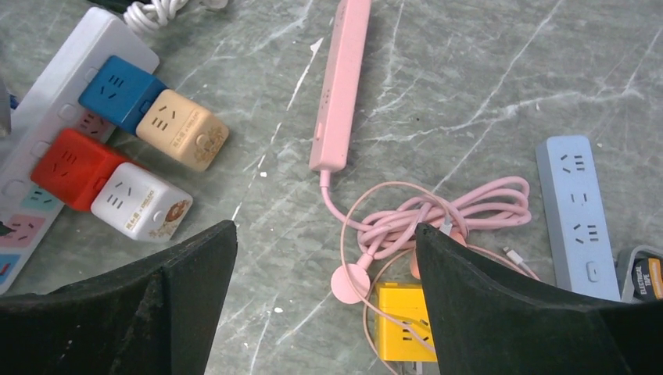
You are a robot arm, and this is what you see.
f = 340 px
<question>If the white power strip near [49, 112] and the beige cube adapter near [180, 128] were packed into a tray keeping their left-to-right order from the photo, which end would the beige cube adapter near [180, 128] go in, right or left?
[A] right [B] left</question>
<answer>[A] right</answer>
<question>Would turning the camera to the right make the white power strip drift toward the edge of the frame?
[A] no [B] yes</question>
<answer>[B] yes</answer>
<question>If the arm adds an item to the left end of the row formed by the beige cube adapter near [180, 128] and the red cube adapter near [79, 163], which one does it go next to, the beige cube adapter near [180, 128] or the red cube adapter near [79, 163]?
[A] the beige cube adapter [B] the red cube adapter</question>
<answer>[B] the red cube adapter</answer>
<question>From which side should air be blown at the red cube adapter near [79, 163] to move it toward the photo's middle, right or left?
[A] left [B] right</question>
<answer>[A] left</answer>
